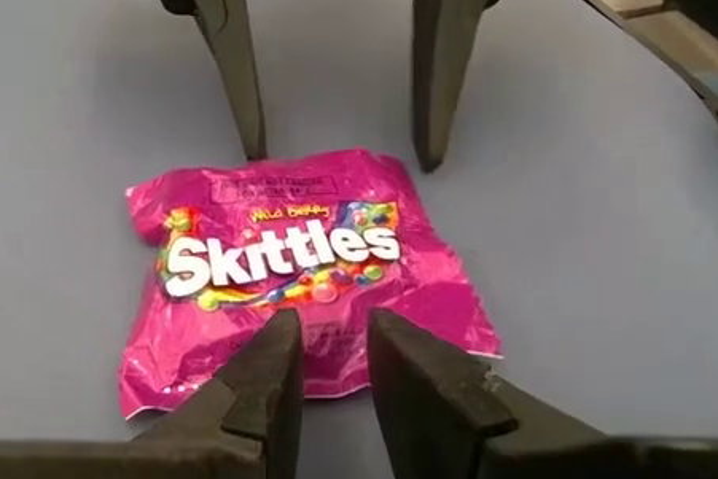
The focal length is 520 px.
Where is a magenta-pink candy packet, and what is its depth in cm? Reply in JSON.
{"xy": [280, 234], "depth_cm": 12.7}
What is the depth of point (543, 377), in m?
0.116
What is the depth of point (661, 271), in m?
0.136
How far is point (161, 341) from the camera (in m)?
0.111
